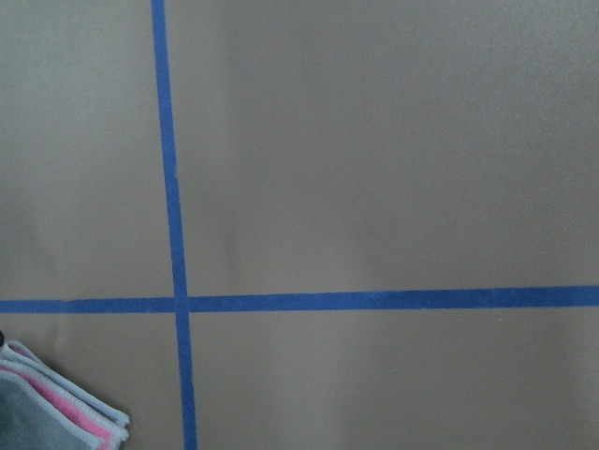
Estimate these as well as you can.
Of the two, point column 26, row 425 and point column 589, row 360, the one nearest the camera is point column 589, row 360.
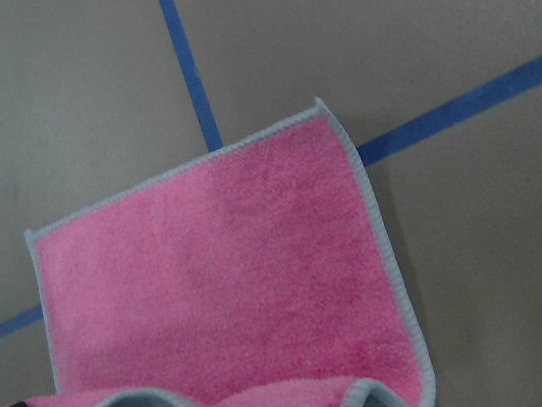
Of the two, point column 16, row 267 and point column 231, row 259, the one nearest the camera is point column 231, row 259.
